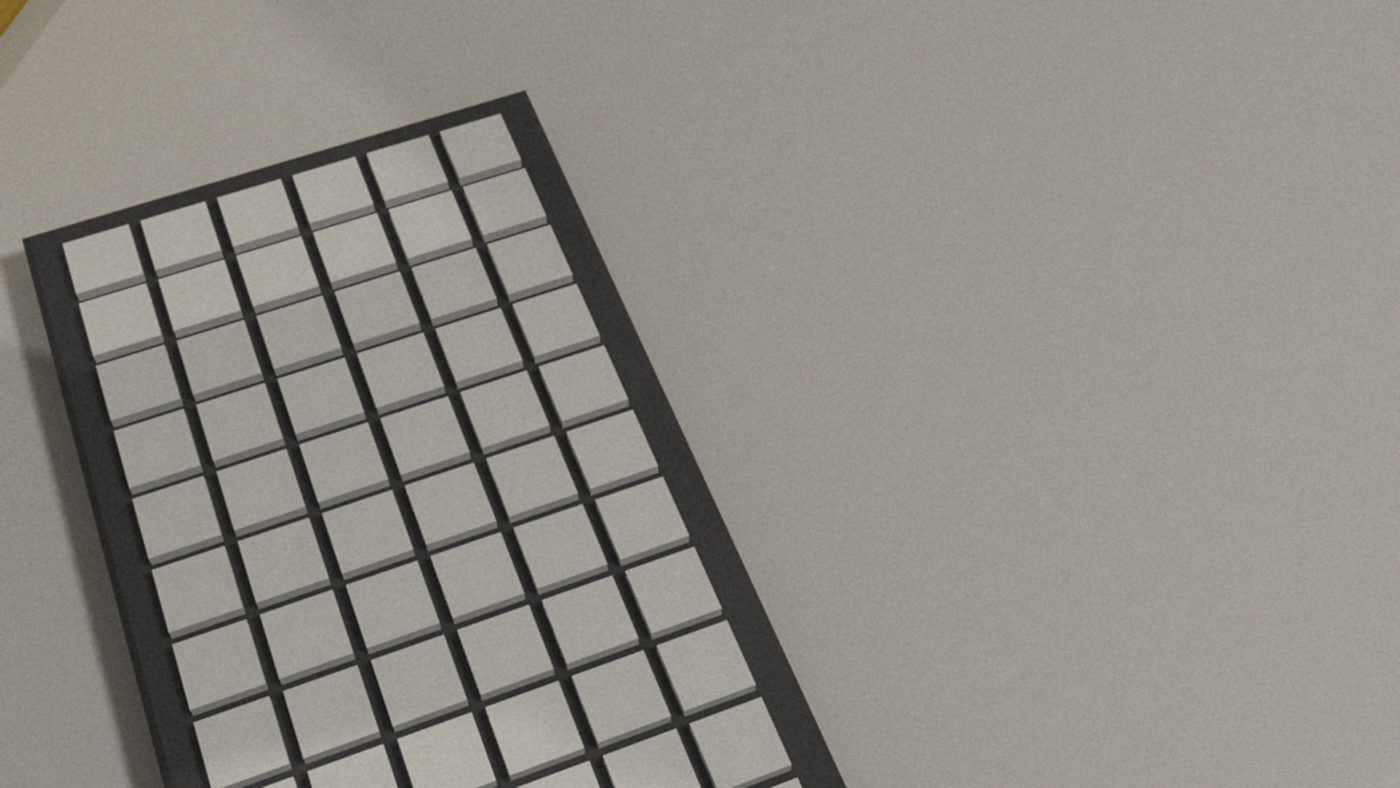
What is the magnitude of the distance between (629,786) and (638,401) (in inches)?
3.71

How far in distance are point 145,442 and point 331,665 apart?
0.235 feet

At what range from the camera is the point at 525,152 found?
0.485 meters

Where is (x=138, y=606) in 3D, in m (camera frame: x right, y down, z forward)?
(-0.121, 0.046, 0.417)

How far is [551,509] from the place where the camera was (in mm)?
429

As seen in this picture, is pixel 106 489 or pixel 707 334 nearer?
pixel 106 489

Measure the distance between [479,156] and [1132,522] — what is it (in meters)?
0.181

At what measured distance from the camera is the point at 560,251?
1.523ft

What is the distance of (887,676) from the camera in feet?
1.387

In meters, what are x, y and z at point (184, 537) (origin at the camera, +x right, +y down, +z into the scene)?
(-0.113, 0.031, 0.422)

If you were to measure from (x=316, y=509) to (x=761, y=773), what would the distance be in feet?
0.382

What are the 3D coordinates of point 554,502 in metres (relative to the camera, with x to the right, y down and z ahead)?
(-0.032, 0.024, 0.428)

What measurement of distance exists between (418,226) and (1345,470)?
22.7 centimetres

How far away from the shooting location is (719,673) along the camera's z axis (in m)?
0.405

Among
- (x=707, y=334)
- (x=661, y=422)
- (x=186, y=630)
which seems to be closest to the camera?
(x=186, y=630)

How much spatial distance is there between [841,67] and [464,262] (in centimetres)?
12.3

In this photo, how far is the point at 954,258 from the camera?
1.588 feet

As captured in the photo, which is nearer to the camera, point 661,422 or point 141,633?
point 141,633

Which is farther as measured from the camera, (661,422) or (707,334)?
(707,334)

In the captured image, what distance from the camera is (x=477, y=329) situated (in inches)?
17.79

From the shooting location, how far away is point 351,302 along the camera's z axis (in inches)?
17.96

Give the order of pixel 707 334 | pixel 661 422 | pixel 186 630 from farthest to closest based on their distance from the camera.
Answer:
1. pixel 707 334
2. pixel 661 422
3. pixel 186 630

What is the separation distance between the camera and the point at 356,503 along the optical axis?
0.427m
